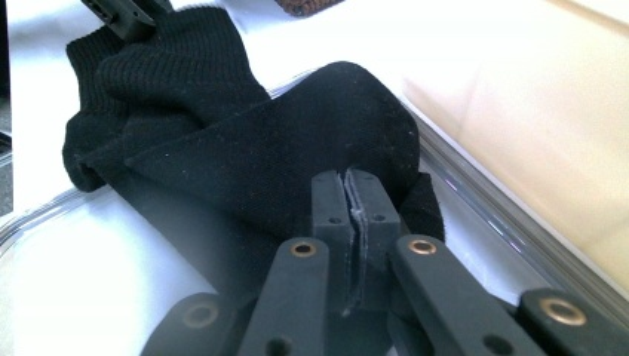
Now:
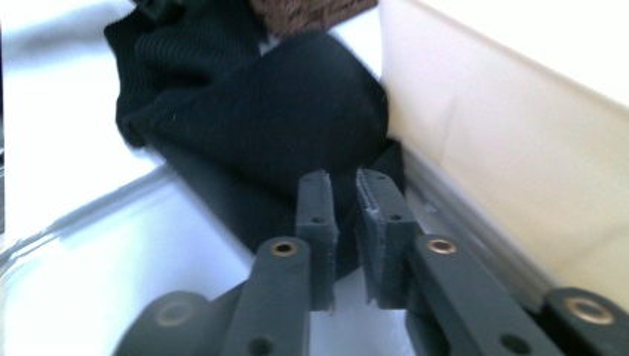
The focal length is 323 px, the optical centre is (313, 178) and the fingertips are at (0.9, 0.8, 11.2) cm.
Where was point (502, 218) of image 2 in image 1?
[527, 193]
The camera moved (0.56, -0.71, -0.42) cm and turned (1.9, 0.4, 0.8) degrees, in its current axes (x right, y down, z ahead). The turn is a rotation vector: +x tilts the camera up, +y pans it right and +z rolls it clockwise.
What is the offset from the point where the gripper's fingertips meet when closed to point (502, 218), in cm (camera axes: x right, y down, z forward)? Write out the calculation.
Match in image 1: (527, 193)
Lens distortion: small
Corrected for the turn = (527, 193) rotated by (-1.9, -0.4, -0.8) degrees = (524, 201)
Shift in x = 524 − 502 = 22 px
Pixels from centre = 524 − 313 = 211 px
Depth = (focal length × move right − pixels from centre × move ahead) / shift = (323 × 0.56 − 211 × (-0.42)) / 22 = (180.88 − (-88.62)) / 22 = 269.5 / 22 = 12.2 cm
Right of the camera = (x − centre x) × depth / focal length = (502 − 313) × 12.2 / 323 = 7.1 cm
Down from the camera = (y − centre y) × depth / focal length = (218 − 178) × 12.2 / 323 = 1.5 cm
Offset = (right, down, depth) − fingertips = (7.1, 1.5, 12.2) − (0.9, 0.8, 11.2) = (6.2, 0.7, 1.0) cm
Between the fingers? no
